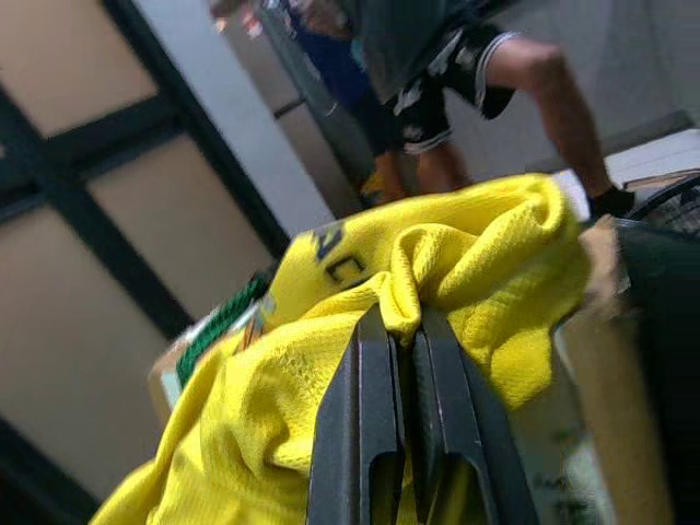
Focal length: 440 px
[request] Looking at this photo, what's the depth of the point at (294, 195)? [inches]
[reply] 43.2 in
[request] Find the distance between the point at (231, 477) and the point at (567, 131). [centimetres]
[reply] 101.1 cm
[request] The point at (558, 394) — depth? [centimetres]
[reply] 10.9 cm
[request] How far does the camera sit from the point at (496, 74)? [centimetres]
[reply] 96.0 cm
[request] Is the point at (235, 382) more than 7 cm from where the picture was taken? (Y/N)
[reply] Y
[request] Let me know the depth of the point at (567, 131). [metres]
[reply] 0.933 m
